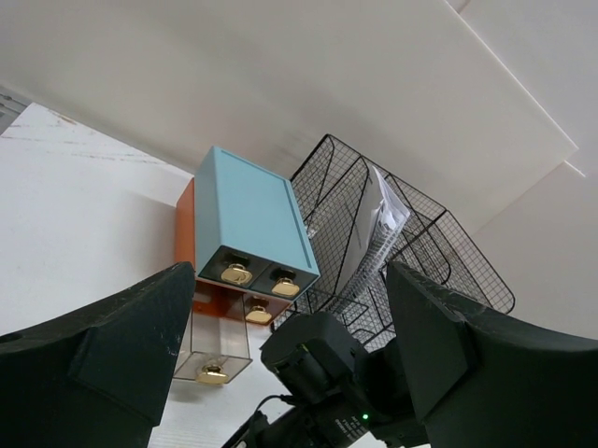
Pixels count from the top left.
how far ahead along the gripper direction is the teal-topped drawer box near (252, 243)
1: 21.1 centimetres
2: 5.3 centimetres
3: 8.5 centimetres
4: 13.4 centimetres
1
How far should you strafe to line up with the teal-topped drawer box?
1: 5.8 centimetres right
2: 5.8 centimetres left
2
